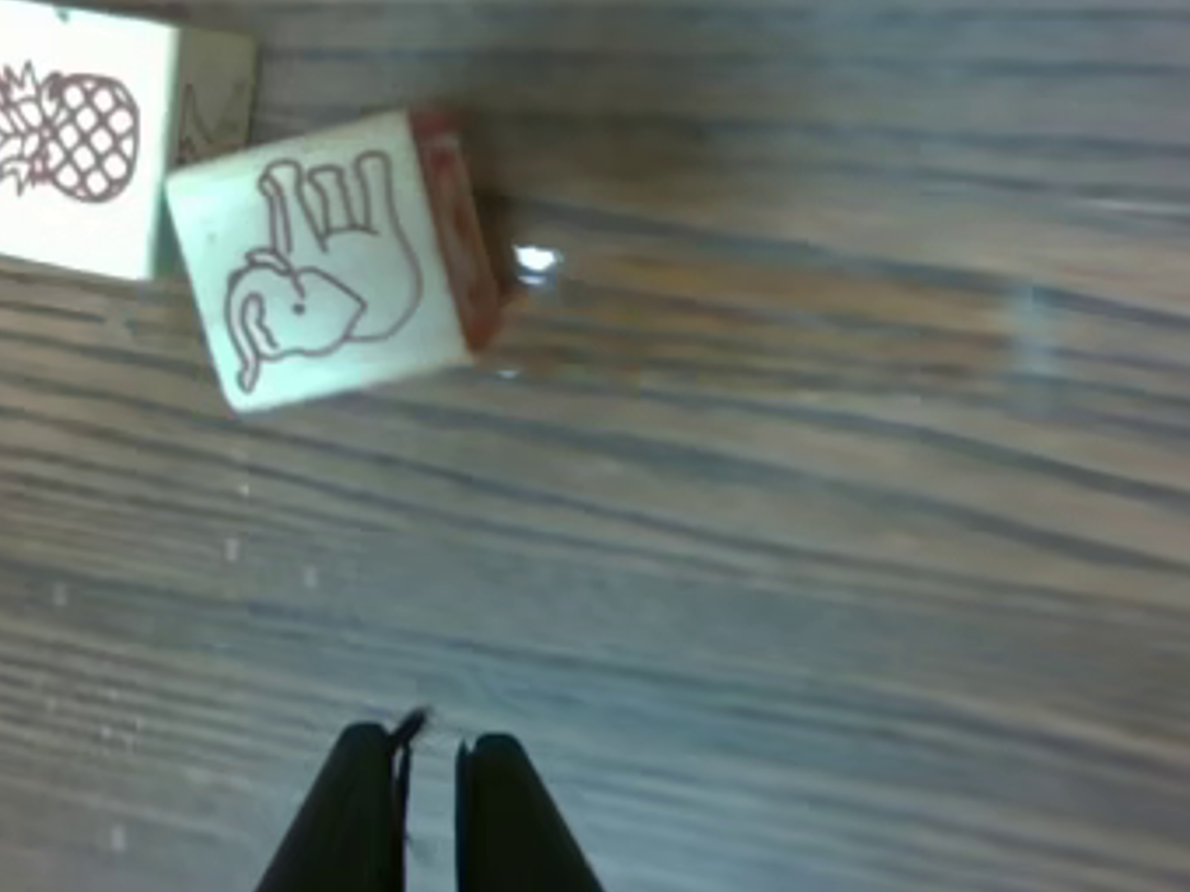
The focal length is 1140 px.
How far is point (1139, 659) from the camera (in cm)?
15.4
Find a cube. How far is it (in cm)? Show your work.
Position in the image: (327, 222)
Endpoints: (305, 138), (370, 382)
Apparent size = √((370 − 305)² + (382 − 138)²) = 253 px
Actual size ≈ 2.9 cm
Distance = focal length × actual size / apparent size = 1140 × 2.9 / 253 = 13.1 cm
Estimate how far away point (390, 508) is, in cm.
16.9
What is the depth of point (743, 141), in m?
0.15
